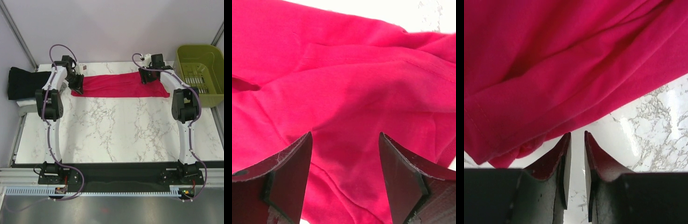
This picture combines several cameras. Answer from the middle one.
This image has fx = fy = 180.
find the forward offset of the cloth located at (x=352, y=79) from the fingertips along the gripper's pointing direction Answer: 37 mm
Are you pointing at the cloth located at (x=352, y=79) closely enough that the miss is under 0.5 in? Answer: no
